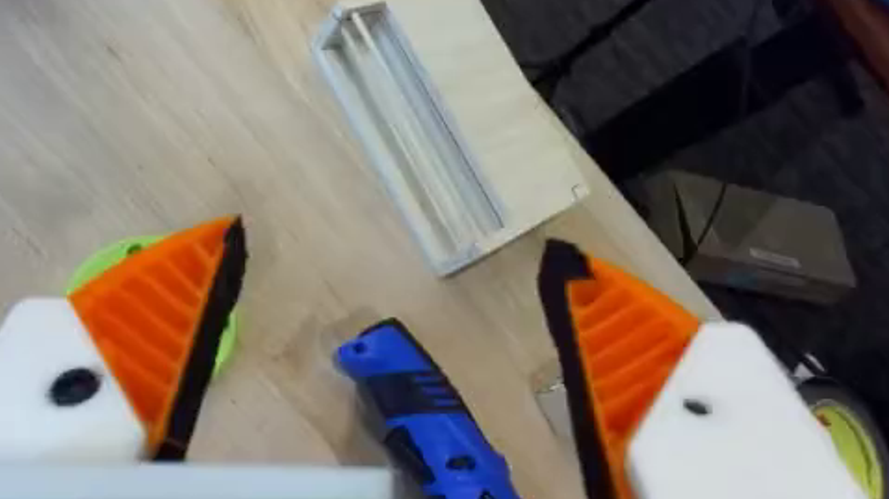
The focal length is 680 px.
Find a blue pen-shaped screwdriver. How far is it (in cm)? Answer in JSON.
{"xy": [438, 442], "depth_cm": 36.8}
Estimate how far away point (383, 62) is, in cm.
45.7
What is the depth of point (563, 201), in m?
0.45
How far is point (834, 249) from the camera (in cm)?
194.8
